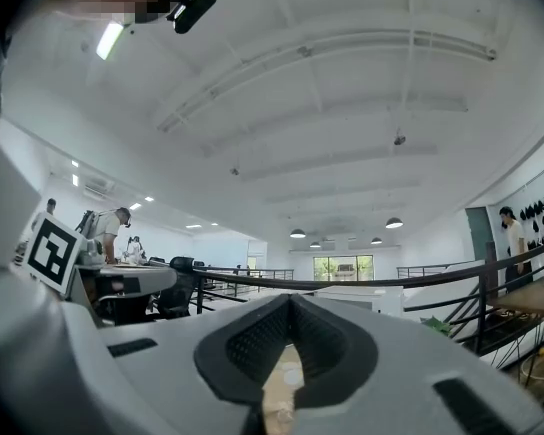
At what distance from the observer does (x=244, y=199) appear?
17.604 feet

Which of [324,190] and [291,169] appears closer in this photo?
[291,169]

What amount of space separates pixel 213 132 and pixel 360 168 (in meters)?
3.728

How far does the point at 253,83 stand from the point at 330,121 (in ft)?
4.723

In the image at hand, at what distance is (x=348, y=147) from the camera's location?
9.903 ft

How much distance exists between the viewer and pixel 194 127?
2738mm

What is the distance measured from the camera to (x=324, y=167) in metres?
3.773

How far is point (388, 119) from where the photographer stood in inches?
82.05

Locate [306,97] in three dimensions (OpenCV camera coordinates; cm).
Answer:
(52.5, -199.6, 208.2)

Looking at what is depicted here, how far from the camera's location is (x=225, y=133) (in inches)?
116.09

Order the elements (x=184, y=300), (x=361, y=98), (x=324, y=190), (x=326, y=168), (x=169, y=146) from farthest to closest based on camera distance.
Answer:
(x=324, y=190) → (x=326, y=168) → (x=169, y=146) → (x=361, y=98) → (x=184, y=300)

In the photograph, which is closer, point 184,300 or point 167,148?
point 184,300

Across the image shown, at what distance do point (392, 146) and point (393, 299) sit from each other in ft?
12.129

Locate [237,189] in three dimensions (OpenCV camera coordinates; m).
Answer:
(-1.149, -0.927, 4.959)

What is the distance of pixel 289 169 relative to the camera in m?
3.906

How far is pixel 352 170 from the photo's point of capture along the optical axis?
12.232 ft

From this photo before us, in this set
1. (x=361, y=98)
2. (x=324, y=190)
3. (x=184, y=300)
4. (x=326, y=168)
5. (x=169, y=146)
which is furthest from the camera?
(x=324, y=190)

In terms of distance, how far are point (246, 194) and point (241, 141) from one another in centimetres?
245.0

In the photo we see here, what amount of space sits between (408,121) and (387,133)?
50.5cm

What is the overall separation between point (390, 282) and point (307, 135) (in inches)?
117.67

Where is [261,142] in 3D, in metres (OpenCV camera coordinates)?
(-0.255, -1.667, 3.183)

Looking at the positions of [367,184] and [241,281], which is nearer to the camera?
[241,281]

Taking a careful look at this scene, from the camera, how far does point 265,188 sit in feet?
16.583
